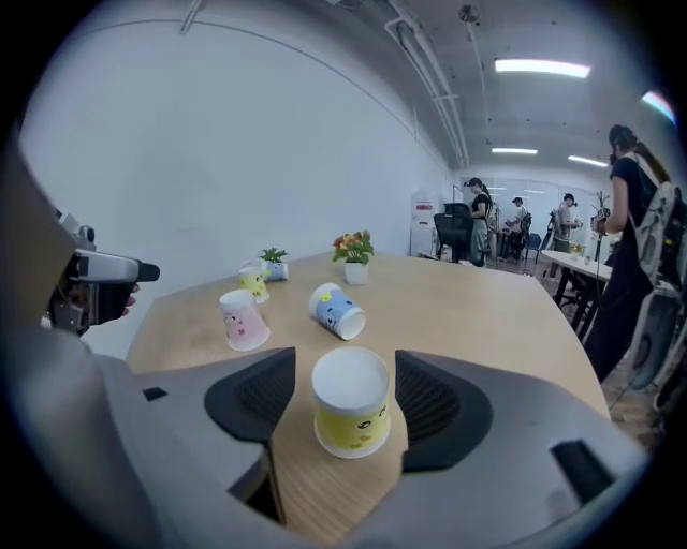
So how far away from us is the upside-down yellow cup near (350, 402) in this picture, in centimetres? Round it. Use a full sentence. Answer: Seen from the camera, the upside-down yellow cup near (350, 402) lies at a depth of 7 centimeters.
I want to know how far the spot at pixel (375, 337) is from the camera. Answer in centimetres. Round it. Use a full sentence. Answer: From where the picture was taken, the spot at pixel (375, 337) is about 25 centimeters away.
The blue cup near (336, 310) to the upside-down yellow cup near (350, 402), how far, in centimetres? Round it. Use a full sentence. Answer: The upside-down yellow cup near (350, 402) lies at a distance from the blue cup near (336, 310) of about 17 centimeters.
